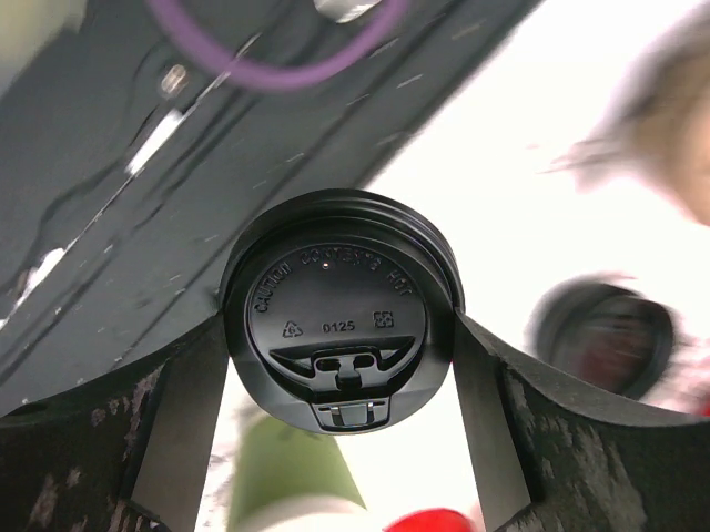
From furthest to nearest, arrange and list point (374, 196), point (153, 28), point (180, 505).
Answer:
1. point (153, 28)
2. point (374, 196)
3. point (180, 505)

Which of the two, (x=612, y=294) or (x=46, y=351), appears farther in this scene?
(x=612, y=294)

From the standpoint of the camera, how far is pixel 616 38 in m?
0.264

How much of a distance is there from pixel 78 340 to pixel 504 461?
245mm

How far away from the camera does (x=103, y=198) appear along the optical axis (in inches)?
8.83

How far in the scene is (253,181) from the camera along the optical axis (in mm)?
242

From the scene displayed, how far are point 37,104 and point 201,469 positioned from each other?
191mm

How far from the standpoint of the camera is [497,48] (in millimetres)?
249

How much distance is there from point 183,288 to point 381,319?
0.155 metres

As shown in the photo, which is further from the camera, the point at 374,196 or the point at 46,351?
the point at 46,351

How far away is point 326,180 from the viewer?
0.252 m

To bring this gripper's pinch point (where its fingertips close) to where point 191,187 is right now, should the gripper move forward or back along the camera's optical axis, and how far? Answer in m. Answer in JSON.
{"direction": "forward", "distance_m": 0.086}

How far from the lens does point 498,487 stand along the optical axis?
0.101 meters

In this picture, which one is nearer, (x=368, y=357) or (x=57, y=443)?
(x=57, y=443)

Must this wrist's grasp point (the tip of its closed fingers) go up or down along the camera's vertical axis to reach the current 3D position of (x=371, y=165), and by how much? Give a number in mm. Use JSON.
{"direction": "up", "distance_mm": 80}

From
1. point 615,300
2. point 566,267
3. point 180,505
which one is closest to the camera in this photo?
point 180,505

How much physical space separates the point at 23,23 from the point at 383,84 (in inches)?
6.73

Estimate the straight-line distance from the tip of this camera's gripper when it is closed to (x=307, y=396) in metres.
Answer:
0.028

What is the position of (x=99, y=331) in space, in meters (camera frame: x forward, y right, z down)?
(0.249, -0.149, 0.037)

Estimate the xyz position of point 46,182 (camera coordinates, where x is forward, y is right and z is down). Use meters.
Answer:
(0.215, -0.156, -0.043)

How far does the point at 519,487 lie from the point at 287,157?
20.1cm

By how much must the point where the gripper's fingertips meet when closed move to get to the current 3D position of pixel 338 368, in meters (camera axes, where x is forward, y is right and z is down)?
(0.000, 0.000, 0.015)

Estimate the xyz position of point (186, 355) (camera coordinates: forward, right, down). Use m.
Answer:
(0.111, -0.044, 0.022)

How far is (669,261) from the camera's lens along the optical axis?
332 mm

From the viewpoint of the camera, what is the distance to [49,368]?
0.248m

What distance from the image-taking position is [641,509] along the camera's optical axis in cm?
5.5

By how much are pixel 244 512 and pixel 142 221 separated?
6.20 inches
